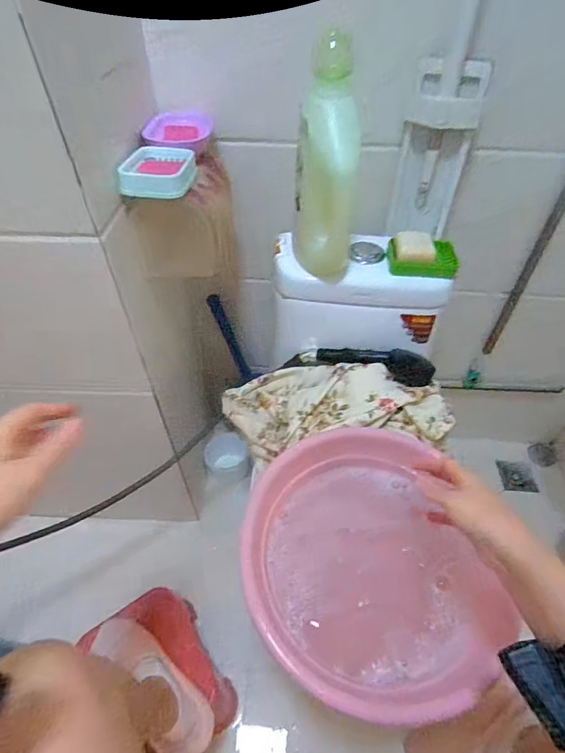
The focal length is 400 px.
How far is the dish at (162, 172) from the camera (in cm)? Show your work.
Edge pixels: (117, 172), (197, 172)
True size ≈ 11.2 cm
Apparent size = 197 - 117 = 80 px
Distance = focal length × true size / apparent size = 400 × 11.2 / 80 = 56.0 cm
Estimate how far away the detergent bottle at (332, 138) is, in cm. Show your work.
Edge pixels: (340, 30), (316, 277)
True size ≈ 37.1 cm
Apparent size = √((340 - 316)² + (277 - 30)²) = 248 px
Distance = focal length × true size / apparent size = 400 × 37.1 / 248 = 59.8 cm
